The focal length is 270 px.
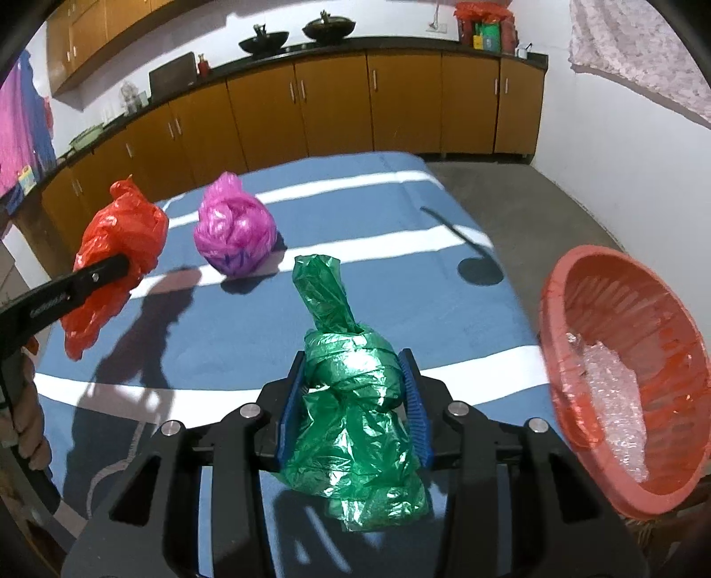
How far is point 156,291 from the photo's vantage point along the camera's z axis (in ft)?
0.72

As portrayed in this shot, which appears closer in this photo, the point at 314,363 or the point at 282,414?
the point at 282,414

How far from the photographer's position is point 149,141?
3.688 feet

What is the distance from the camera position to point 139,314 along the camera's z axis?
0.660 feet

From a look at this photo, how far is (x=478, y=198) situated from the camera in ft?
4.00

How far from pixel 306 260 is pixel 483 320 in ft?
0.40

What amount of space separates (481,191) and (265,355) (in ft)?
4.67

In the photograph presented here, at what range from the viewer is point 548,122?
1.18 meters

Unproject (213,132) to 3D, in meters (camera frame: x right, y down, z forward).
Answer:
(-0.806, -0.891, 1.213)

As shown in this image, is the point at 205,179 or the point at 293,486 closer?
the point at 293,486

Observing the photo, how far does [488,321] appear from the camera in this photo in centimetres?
16.1

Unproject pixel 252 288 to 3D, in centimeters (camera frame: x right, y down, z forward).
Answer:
(-8.2, -0.1, 20.8)

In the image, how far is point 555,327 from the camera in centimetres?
14.4

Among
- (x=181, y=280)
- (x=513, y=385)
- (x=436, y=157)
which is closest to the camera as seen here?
(x=513, y=385)

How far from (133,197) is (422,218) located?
0.26 m

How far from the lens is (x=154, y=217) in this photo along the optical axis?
0.18m

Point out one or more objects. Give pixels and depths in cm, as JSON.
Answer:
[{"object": "orange-red basket", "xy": [578, 285], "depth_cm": 21.9}, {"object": "magenta bag", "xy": [236, 231], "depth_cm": 19.0}, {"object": "knotted dark green bag", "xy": [356, 400], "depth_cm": 9.2}]

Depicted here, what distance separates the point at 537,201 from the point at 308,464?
158.3 cm
